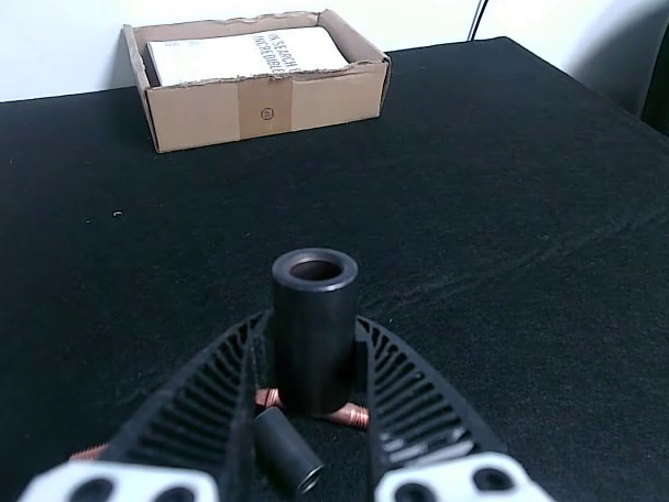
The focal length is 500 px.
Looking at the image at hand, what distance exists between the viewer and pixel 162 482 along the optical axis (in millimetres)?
74

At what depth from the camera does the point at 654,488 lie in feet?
0.755

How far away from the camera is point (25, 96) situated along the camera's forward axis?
38.1 centimetres

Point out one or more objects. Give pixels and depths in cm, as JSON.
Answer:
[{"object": "upright black sleeve", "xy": [315, 315], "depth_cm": 11.1}, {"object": "smaller sleeve", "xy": [288, 453], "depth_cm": 21.4}]

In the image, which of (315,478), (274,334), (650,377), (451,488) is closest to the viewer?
(451,488)

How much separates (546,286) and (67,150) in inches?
13.15

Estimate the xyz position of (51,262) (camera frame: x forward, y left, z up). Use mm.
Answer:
(283, 161, -7)

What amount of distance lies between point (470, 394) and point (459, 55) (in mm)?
381

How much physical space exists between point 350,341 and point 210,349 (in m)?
0.032

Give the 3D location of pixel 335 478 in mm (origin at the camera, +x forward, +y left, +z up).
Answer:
(220, 0, -99)

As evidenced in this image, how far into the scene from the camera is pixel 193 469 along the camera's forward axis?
83 millimetres

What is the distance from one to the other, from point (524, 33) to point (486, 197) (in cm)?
32.4

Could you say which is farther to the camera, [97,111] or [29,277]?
[97,111]

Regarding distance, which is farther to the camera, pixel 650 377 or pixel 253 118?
pixel 253 118

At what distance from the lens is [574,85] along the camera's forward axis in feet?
1.595

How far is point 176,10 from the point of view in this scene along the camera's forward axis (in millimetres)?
388

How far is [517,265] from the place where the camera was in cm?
31.6

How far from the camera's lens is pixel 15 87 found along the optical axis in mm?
374
